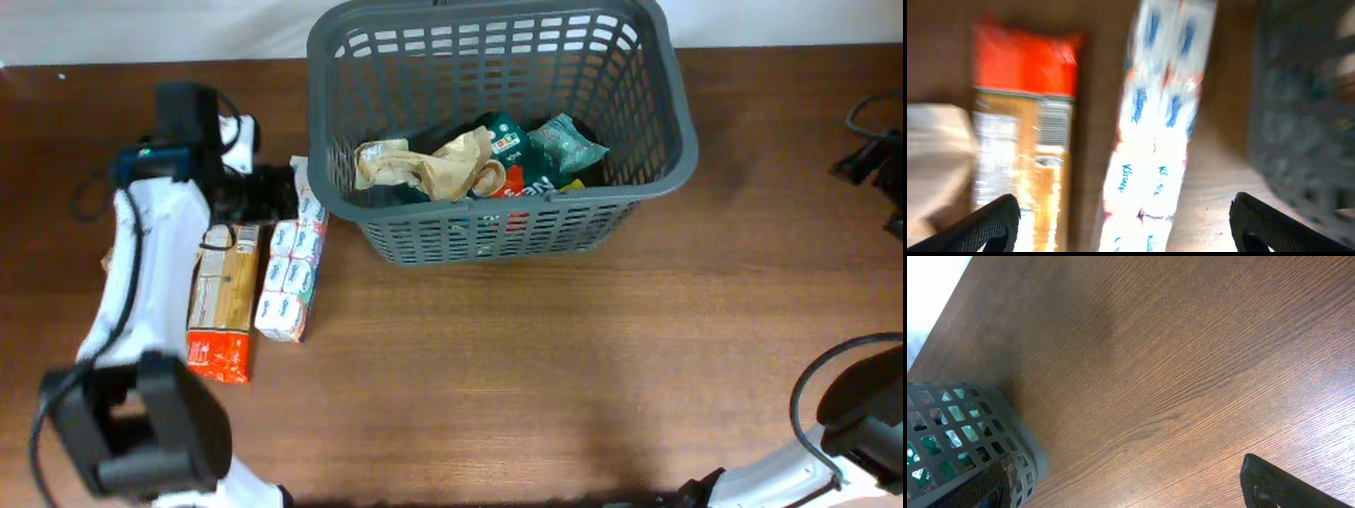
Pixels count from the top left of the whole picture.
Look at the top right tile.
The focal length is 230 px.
> Tell me the distance from the viewpoint to the tissue pack at (1160,120). Answer in inches.
Approximately 6.3 in
> Order the pasta packet at (1027,105) and point (1065,214) by distance to the camera: which is closest?
The pasta packet at (1027,105)
> Tell me by how much point (1205,173) is farther from the camera than point (1137,62). Answer in inches.
Approximately 3.7 in
> Not the pixel distance, the real one: how far is the beige paper bag at (932,161) from the pasta packet at (1027,105) (inches)?
Approximately 4.1 in
> nearer the camera? point (1009,40) or point (1096,139)
Point (1009,40)
> What is the distance between point (1205,173) and point (929,79), measured point to point (inches)?
Approximately 11.2 in
